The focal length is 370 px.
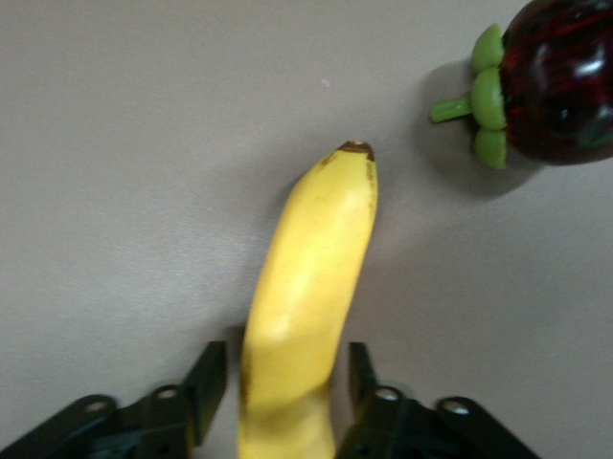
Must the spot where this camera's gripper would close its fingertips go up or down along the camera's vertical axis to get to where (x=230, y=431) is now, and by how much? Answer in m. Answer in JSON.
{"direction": "down", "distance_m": 0.031}

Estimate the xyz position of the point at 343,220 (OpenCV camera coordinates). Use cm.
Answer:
(1.2, -0.5, 13.6)

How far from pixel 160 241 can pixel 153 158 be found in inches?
1.50

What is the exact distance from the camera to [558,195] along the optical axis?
0.555 ft

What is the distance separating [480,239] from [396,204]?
0.04 meters

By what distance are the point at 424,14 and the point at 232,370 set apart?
0.18 meters

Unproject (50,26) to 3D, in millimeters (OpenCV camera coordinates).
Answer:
(-116, -93, 165)

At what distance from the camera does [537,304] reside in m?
0.17

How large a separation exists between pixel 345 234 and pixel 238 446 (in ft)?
0.30

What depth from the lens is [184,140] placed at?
168 mm

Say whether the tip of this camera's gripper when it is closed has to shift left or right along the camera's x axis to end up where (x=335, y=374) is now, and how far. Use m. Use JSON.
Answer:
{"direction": "right", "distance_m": 0.023}

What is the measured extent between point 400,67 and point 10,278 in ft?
0.67

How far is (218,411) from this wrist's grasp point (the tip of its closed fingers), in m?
0.04

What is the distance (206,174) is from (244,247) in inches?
1.47

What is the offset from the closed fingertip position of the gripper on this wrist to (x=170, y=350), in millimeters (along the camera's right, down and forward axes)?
(-55, -8, 8)

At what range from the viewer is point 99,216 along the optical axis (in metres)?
0.17

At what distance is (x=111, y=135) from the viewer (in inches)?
6.60

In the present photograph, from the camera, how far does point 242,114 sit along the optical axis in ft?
0.55

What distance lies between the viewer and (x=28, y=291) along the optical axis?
0.560 feet

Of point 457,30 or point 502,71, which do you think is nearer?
point 502,71

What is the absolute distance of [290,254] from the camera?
0.448 feet

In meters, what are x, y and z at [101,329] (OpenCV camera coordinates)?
(-0.097, 0.045, 0.171)

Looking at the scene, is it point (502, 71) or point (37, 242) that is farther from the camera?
point (37, 242)

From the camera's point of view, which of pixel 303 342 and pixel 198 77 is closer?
pixel 303 342

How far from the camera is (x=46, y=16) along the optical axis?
16.5 centimetres
